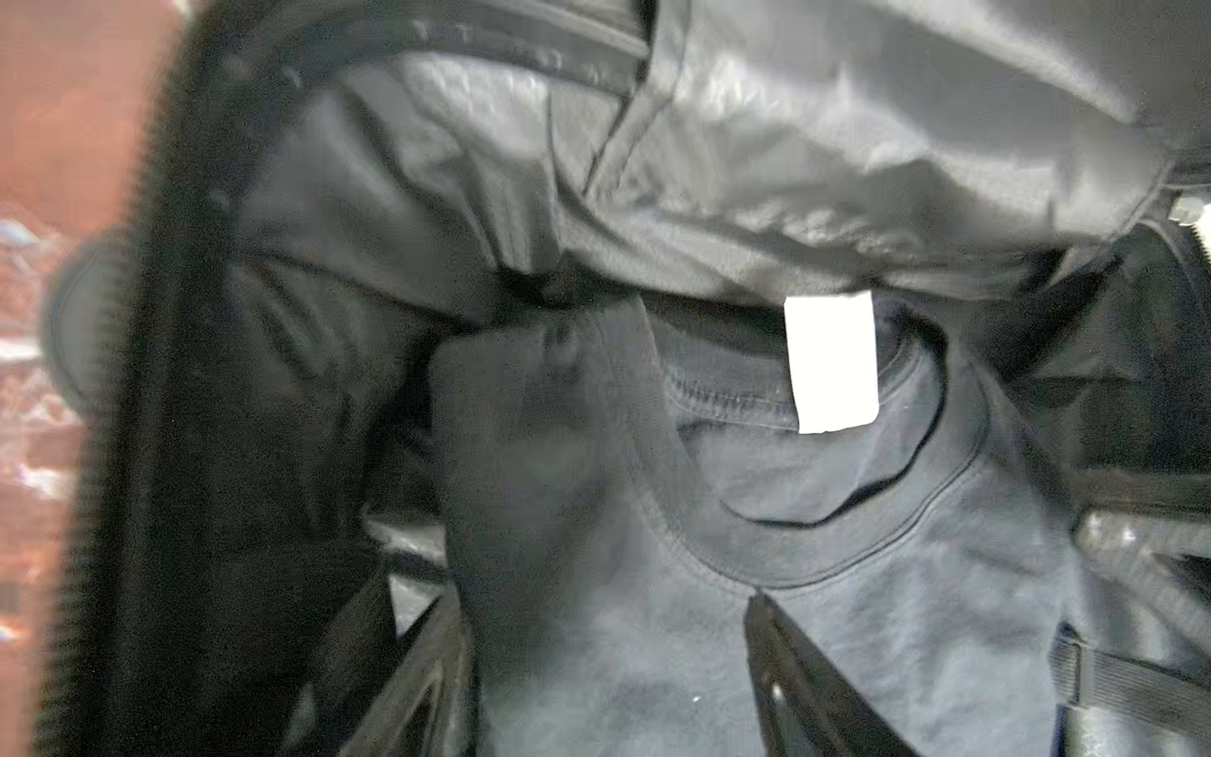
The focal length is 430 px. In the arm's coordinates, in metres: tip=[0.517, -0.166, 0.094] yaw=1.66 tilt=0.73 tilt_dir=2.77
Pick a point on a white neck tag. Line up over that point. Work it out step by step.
White neck tag: pixel (830, 324)
Where the gripper would land: (565, 589)
Gap right in the image ~ 0.100 m
Gap up in the image ~ 0.079 m
Image right, in the arm's axes = (cos(yaw), sin(yaw)) = (cos(1.66), sin(1.66)) = (-0.089, 0.996)
Image up, in the arm's axes = (-sin(yaw), cos(yaw)) = (-0.996, -0.089)
Move = gap right * image right + gap up * image up = 0.100 * (-0.089, 0.996) + 0.079 * (-0.996, -0.089) = (-0.088, 0.093) m
New position = tip + move = (0.517, -0.166) + (-0.088, 0.093) = (0.429, -0.073) m
Distance to move = sqrt((-0.088)**2 + 0.093**2) = 0.128 m
Lined up already (within 0.02 m)? 0.128 >= 0.02, so no
